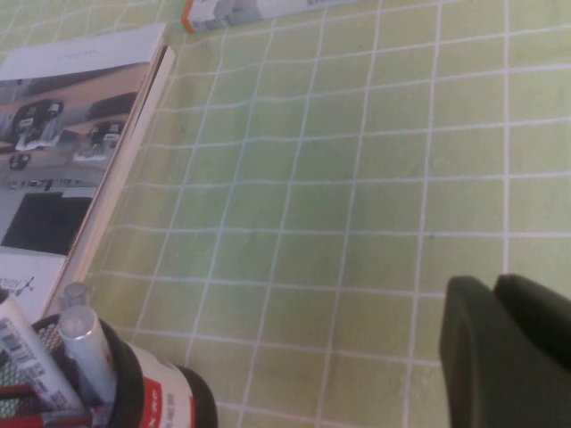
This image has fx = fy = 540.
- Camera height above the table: 30.4 centimeters
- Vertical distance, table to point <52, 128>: 2.6 centimeters
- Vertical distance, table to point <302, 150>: 0.0 centimeters
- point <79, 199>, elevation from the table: 2.8 centimeters
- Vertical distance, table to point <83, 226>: 2.5 centimeters
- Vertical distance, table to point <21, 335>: 12.6 centimeters
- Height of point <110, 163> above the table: 2.6 centimeters
